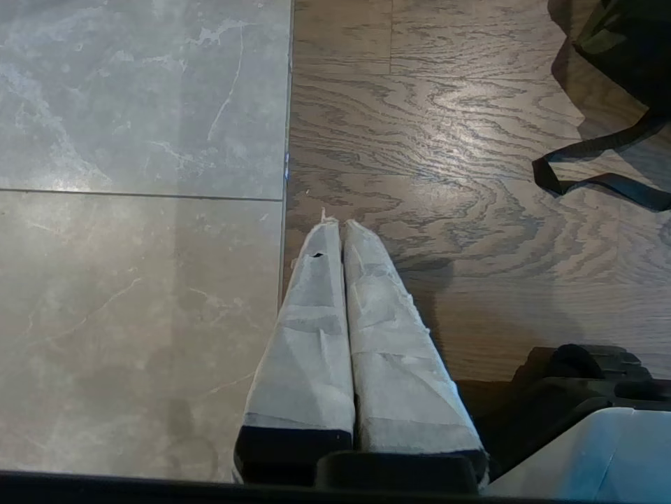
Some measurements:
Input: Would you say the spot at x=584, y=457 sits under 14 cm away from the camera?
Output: Nope.
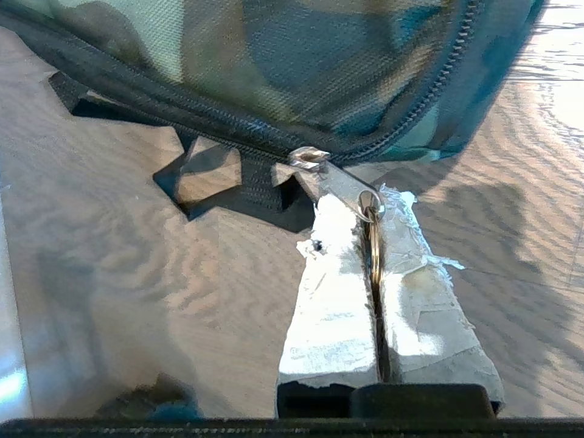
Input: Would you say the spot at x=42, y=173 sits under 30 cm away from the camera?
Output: Nope.
